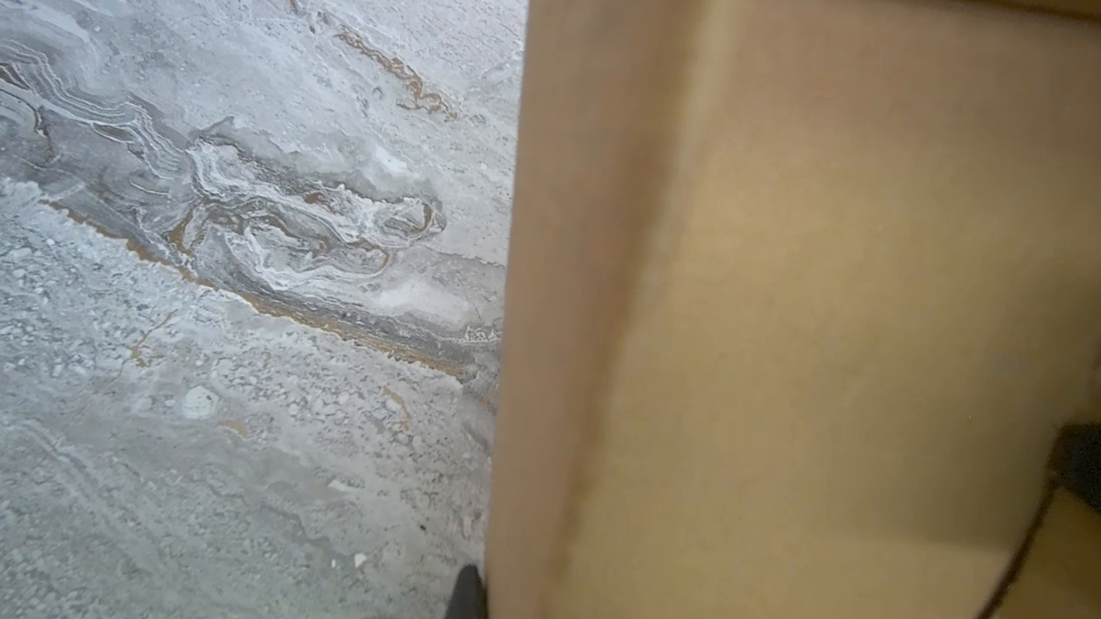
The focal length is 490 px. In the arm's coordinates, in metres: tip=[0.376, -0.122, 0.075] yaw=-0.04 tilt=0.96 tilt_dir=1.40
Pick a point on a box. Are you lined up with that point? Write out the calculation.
Box: pixel (864, 98)
Going straight down, the gripper lands at: (461, 581)
Error right in the picture ≈ 0.086 m
Error up in the picture ≈ 0.101 m
Picture right, in the arm's axes = (cos(yaw), sin(yaw)) = (cos(-0.04), sin(-0.04)) = (0.999, -0.040)
Picture up, in the arm's axes = (-sin(yaw), cos(yaw)) = (0.040, 0.999)
Move = error right × picture right + error up × picture up = 0.086 × (0.999, -0.040) + 0.101 × (0.040, 0.999) = (0.090, 0.097) m
Target = tip + move = (0.376, -0.122) + (0.090, 0.097) = (0.466, -0.025) m
Distance to move = √(0.090² + 0.097²) = 0.132 m
Lined up (within 0.02 m)? 0.132 ≥ 0.02, so no
